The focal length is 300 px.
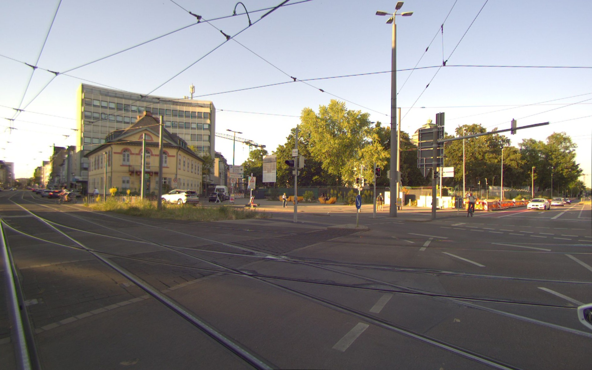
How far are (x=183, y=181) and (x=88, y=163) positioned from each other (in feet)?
84.1

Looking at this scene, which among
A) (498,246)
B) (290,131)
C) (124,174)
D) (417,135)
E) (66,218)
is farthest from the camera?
(290,131)

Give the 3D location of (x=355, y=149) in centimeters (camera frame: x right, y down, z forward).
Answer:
(1218, -788, 6522)

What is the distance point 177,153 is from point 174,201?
30509 millimetres

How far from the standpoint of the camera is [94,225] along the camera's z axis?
1237cm

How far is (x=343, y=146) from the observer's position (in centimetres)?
6632

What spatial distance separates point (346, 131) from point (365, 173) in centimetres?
962

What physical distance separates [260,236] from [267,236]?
0.90 feet

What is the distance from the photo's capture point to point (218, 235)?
10165 millimetres

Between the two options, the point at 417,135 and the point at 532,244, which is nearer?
the point at 532,244

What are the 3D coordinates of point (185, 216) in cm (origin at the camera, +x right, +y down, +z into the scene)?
(-628, 155, 1687)

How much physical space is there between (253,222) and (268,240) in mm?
4621

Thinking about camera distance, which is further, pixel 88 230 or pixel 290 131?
pixel 290 131

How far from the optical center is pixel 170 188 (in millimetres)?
50750

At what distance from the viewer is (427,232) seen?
11.5 metres

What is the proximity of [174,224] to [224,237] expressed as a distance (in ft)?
14.7

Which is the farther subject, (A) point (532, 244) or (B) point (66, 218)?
(B) point (66, 218)

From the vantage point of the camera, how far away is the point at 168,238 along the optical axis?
9.27 m

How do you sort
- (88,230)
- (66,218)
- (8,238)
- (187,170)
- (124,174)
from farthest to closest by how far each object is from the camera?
(187,170)
(124,174)
(66,218)
(88,230)
(8,238)

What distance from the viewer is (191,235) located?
10.1 metres

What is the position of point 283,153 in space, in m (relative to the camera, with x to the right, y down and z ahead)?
(-3.45, -7.93, 73.07)

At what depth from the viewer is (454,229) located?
39.9ft

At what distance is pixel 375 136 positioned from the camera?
64.4 metres
